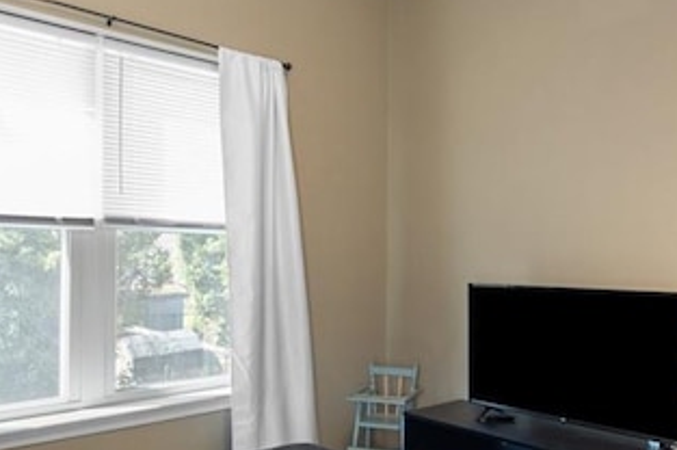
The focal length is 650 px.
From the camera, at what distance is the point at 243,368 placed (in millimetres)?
2966

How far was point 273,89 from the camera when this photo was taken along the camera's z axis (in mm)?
3203

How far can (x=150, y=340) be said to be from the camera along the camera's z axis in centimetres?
291

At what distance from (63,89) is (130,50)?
0.34 m

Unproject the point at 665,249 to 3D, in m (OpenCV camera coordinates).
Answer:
(1.32, 0.10, 2.51)

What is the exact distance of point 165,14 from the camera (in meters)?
2.97

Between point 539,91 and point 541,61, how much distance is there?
0.46 feet

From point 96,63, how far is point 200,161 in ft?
1.90

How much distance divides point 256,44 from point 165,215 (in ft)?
3.15

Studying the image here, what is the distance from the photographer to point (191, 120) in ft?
10.0

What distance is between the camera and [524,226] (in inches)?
120

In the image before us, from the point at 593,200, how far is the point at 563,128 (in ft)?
1.21

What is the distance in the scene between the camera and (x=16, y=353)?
259 cm

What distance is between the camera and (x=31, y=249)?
2.64 metres

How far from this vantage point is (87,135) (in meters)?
2.77

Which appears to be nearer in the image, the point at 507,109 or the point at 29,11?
the point at 29,11

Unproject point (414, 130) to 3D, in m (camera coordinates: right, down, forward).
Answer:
(0.44, -0.52, 3.65)

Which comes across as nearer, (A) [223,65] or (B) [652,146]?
(B) [652,146]

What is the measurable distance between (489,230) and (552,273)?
1.39 feet

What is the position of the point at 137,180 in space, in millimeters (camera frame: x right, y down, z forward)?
(-845, -183, 2873)
